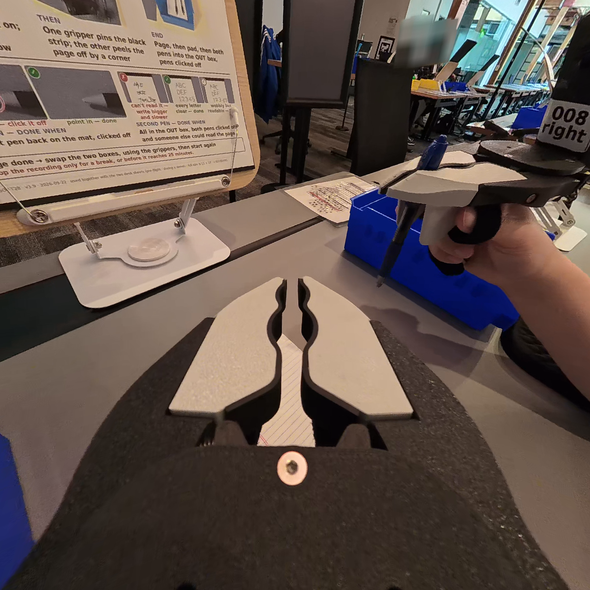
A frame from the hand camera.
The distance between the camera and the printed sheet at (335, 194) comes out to 67.4 centimeters.
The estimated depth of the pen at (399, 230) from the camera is 21.1 centimeters.
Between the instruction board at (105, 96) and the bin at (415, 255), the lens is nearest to the instruction board.
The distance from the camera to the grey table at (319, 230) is 53.8 centimeters.
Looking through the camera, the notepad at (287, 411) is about 26.4 centimeters away.
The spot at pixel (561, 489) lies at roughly 24.2 centimeters from the camera.
